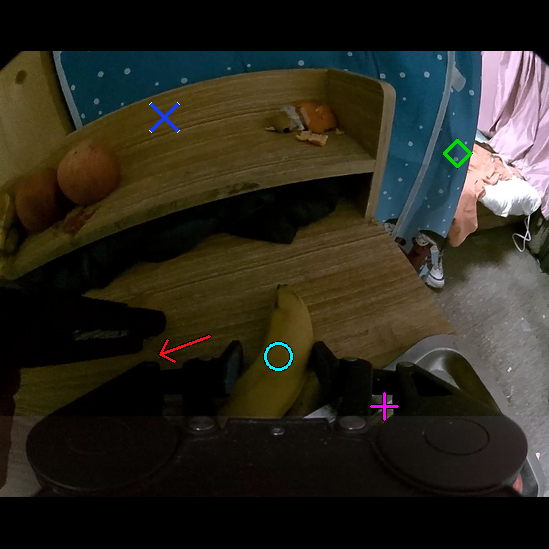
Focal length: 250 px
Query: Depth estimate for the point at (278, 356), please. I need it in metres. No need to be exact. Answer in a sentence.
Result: Seen from the camera, the point at (278, 356) lies at a depth of 0.14 meters.
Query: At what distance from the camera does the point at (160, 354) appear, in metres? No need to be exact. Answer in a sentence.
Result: The camera is separated from the point at (160, 354) by 0.18 meters.
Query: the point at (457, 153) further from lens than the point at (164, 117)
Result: Yep
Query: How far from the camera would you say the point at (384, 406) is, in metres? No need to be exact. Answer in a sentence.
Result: The point at (384, 406) lies at roughly 0.14 meters from the camera.
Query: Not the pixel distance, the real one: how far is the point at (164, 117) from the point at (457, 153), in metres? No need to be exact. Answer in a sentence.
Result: Measured in 3D, the distance from the point at (164, 117) to the point at (457, 153) is 0.35 meters.
